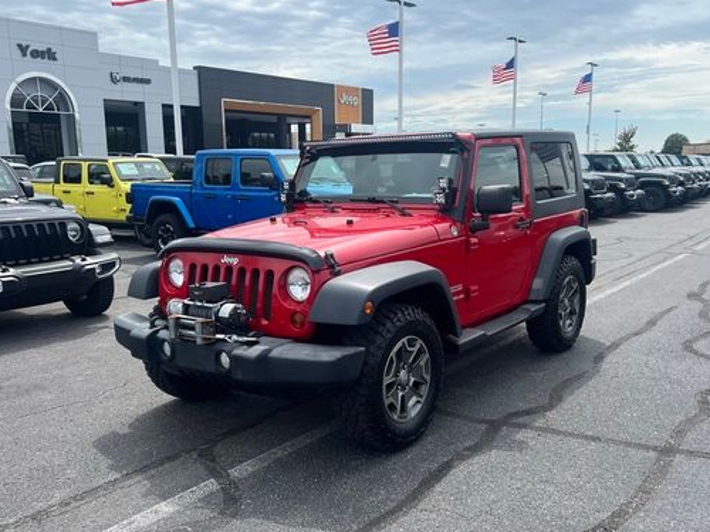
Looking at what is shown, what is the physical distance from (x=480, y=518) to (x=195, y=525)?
4.46 ft

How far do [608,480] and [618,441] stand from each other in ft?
1.80

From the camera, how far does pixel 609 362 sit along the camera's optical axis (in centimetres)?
563

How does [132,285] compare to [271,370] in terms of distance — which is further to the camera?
[132,285]

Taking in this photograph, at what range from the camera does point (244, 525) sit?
10.5 feet

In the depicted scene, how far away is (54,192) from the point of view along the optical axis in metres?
15.6

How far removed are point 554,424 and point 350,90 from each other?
4584cm

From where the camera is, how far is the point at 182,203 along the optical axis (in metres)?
11.9

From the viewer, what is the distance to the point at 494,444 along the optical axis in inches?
158

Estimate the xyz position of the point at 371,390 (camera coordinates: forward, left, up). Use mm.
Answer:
(3637, -89, -674)

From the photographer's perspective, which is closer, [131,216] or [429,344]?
[429,344]

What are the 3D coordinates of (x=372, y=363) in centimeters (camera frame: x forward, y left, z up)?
(363, -10, -53)

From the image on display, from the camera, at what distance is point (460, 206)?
4.57 meters

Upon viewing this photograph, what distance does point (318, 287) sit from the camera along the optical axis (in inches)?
142

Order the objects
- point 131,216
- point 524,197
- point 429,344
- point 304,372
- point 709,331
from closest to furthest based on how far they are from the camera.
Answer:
point 304,372, point 429,344, point 524,197, point 709,331, point 131,216

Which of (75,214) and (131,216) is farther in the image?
(131,216)

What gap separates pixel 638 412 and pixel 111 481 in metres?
3.34

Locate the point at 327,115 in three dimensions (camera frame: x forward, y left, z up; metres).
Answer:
(46.38, 1.85, 10.15)

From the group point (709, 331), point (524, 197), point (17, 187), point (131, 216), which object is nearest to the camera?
point (524, 197)

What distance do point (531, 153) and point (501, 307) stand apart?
135cm

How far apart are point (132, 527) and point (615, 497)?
7.78 feet

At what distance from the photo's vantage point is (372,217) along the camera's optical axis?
15.3ft

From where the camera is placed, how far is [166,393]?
4833 millimetres
